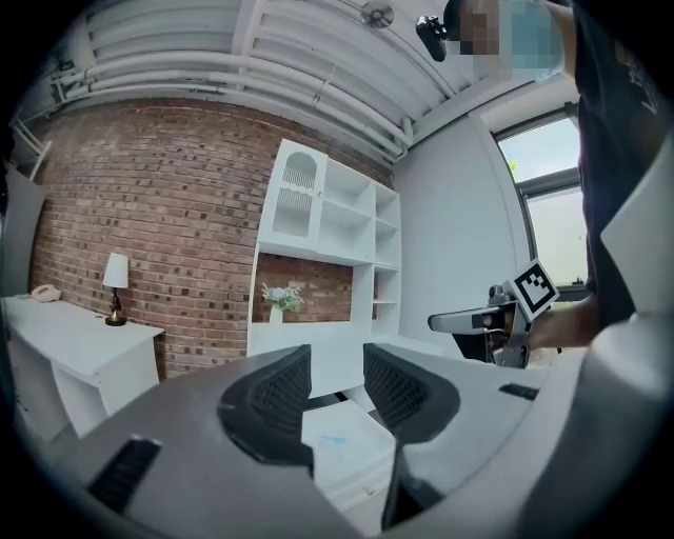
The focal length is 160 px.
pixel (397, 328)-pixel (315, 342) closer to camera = pixel (315, 342)
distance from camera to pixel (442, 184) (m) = 1.259
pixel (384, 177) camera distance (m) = 1.692
